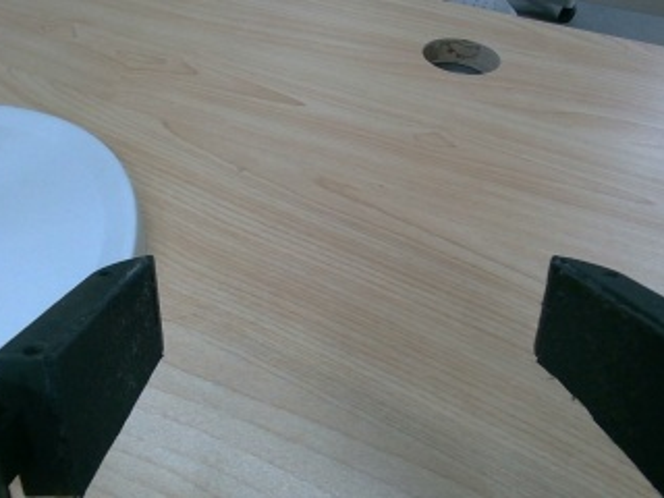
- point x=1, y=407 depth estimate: 5.9 centimeters
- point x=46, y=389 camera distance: 5.8 centimeters
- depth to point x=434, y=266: 18.0 centimeters
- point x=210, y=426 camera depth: 13.3 centimeters
